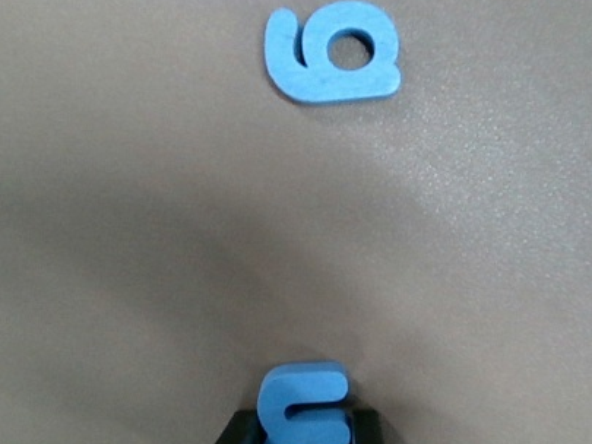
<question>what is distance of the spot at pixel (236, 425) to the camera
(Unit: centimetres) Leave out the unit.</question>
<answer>14.8</answer>
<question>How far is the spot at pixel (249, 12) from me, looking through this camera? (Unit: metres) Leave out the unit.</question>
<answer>0.145</answer>
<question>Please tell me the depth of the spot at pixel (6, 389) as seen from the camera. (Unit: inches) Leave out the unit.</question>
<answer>6.3</answer>
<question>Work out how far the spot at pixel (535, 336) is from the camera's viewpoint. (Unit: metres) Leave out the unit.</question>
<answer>0.148</answer>
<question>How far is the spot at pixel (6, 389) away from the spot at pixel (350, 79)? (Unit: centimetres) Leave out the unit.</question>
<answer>12.4</answer>
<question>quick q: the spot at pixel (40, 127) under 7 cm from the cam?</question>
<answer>no</answer>
